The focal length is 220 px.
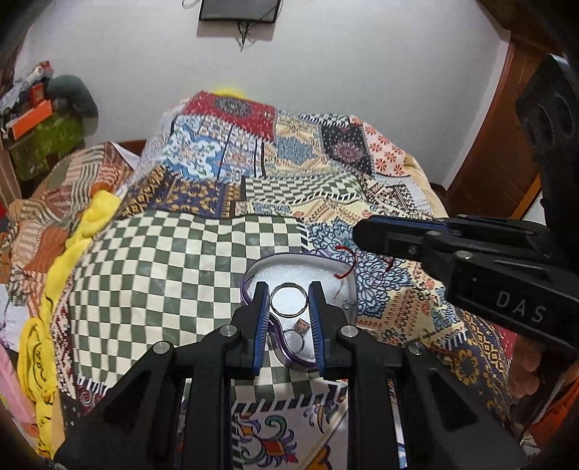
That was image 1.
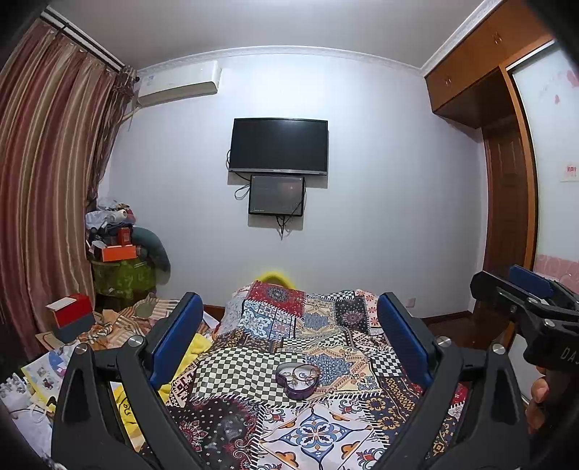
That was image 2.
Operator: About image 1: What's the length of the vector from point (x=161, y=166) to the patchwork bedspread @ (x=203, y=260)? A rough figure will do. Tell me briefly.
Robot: 198 mm or so.
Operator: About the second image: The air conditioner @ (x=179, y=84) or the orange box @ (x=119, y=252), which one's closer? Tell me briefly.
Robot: The orange box, by the look of it.
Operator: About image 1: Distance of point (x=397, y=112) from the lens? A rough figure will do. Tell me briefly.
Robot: It's roughly 1292 mm from the lens.
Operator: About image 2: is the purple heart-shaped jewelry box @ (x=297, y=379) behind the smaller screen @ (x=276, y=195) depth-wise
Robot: nope
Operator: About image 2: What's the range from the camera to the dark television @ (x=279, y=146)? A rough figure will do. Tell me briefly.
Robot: Somewhere near 1562 mm.
